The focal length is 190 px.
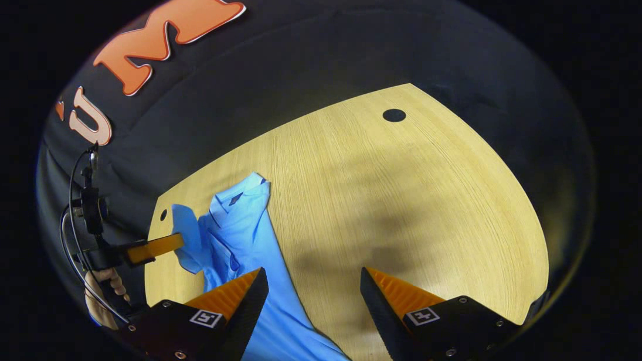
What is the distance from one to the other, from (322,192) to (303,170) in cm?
8.0

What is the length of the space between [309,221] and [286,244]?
5.8cm

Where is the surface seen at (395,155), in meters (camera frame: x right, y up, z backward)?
(0.138, 0.055, -0.326)

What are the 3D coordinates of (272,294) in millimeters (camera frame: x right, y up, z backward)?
(-76, -206, -241)

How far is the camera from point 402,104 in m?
0.404

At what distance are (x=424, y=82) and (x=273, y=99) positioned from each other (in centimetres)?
45.1

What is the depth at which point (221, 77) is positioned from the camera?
318 millimetres

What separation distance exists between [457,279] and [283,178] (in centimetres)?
38.2

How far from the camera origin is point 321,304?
0.709 feet

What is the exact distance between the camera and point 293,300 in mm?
228

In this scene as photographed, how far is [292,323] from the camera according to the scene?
202mm

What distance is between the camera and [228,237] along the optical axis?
13.65 inches

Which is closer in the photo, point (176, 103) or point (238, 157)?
point (176, 103)

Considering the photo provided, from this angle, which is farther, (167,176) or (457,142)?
(167,176)

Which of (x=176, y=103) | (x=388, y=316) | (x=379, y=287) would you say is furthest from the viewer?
(x=176, y=103)

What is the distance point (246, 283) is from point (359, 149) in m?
0.327

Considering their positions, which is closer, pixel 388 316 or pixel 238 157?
pixel 388 316

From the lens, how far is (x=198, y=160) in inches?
20.96

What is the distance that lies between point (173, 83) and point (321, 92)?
1.238ft

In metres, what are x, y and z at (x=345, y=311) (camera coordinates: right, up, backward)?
(0.037, -0.204, -0.199)

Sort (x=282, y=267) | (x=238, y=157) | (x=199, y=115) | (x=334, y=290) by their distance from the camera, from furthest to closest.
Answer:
(x=238, y=157) → (x=199, y=115) → (x=282, y=267) → (x=334, y=290)

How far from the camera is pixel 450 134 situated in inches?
12.00

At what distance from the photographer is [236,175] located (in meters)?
0.474
